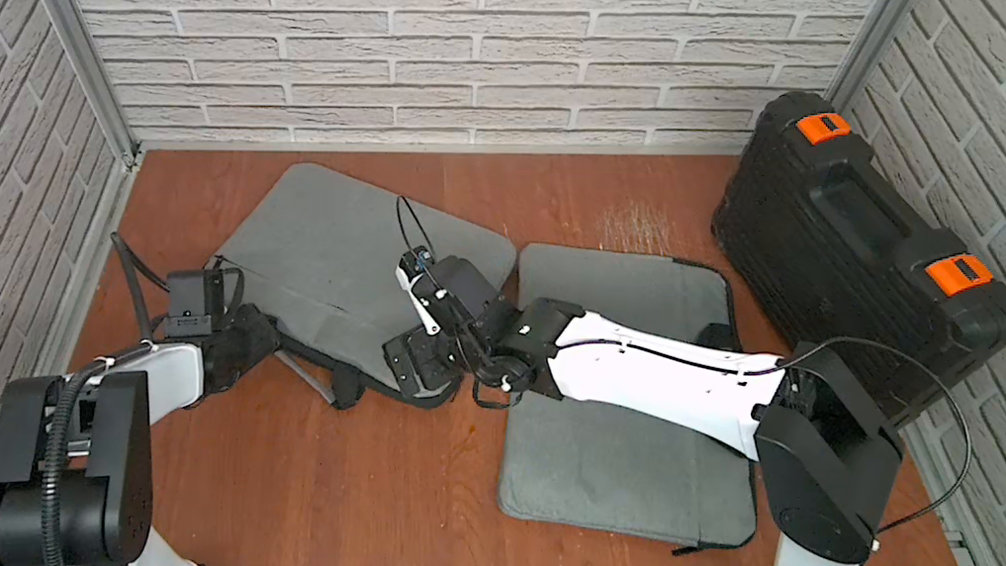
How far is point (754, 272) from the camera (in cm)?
101.7
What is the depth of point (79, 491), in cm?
47.0
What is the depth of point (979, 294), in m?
0.72
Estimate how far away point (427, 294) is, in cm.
67.3
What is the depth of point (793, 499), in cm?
47.9
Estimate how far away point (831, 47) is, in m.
1.12
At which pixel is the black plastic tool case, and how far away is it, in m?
(815, 233), 0.877 m
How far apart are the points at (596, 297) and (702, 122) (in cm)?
42.6
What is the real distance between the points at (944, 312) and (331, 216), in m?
0.78
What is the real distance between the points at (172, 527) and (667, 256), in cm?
76.5
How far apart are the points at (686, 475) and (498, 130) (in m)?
0.64
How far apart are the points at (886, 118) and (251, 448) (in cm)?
102.5
